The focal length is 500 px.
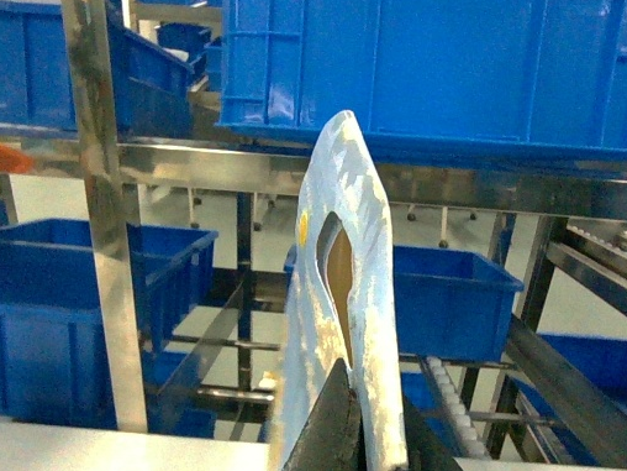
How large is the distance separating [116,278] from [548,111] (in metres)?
0.440

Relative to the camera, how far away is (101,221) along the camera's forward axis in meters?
0.484

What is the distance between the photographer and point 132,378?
1.803 ft

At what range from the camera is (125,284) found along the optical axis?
1.668 ft

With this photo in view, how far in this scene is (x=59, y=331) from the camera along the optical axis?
0.623 metres

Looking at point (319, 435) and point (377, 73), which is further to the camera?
point (377, 73)

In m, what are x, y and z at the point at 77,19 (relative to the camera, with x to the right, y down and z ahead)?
(-0.197, -0.180, 0.419)

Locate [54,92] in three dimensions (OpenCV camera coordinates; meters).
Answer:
(-0.383, -0.212, 0.740)

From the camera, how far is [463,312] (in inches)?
38.49

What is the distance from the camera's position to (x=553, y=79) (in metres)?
0.424

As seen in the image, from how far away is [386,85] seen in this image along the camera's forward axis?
429mm

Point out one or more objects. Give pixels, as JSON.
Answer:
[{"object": "pale blue bag", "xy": [340, 323]}]

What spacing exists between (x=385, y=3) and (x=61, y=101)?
0.544 m

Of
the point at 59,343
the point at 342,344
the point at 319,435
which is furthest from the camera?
the point at 59,343

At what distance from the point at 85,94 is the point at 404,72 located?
279 mm

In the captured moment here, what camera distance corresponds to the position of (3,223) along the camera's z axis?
1.290 m

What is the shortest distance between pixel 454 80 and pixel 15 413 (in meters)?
0.688

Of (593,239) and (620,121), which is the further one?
(593,239)
